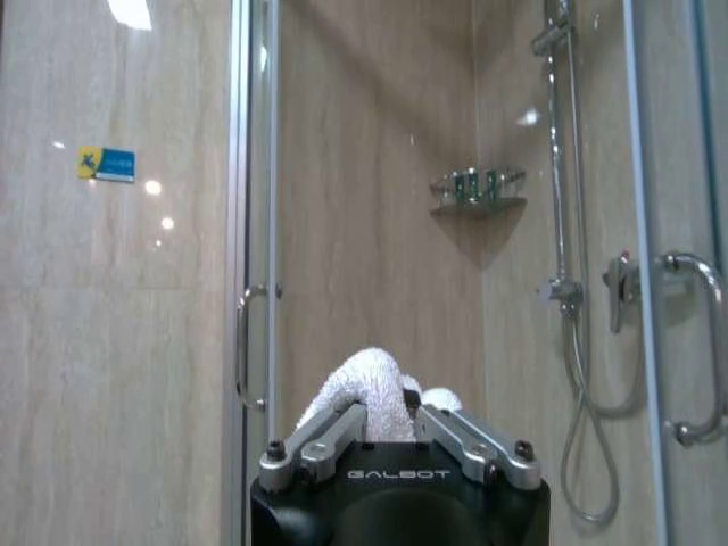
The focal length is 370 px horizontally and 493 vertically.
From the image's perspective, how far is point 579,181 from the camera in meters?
0.983

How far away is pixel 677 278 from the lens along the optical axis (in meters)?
0.419

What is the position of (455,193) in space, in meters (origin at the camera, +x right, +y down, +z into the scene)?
(0.306, -0.228, 1.284)

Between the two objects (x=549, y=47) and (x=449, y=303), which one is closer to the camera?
(x=549, y=47)

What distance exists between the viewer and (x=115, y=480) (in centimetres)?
89.7

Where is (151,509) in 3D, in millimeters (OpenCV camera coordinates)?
(-537, 425, 919)

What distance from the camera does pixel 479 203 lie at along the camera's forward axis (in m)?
1.257

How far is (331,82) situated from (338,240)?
38.7 centimetres

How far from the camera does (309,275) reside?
111.5cm

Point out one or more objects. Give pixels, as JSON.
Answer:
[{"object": "towel", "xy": [370, 388]}]

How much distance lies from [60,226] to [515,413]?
1.308m

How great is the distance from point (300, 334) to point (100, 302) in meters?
0.505

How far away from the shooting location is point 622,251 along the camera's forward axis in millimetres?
892

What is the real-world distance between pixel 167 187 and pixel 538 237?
1.066m

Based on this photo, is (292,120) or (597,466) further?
(292,120)

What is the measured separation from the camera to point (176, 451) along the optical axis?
3.115ft

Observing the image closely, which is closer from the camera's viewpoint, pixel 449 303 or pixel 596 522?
pixel 596 522

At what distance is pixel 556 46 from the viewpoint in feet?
3.353
